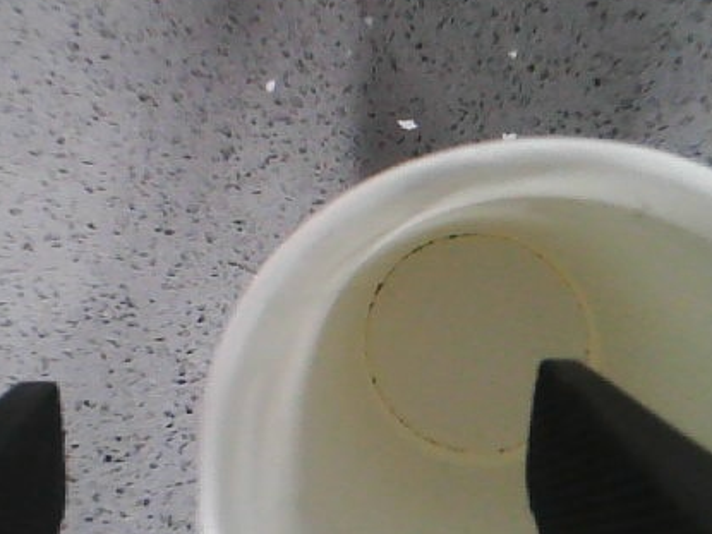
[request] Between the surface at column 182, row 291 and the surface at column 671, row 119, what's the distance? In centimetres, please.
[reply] 14.2 centimetres
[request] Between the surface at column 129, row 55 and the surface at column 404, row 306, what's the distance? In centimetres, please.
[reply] 10.9 centimetres
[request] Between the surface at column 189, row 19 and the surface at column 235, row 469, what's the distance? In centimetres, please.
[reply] 16.2 centimetres
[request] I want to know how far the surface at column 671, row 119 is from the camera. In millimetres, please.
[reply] 232 millimetres
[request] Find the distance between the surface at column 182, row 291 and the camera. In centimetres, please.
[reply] 24.6 centimetres
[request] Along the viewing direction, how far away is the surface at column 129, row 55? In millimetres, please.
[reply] 245 millimetres
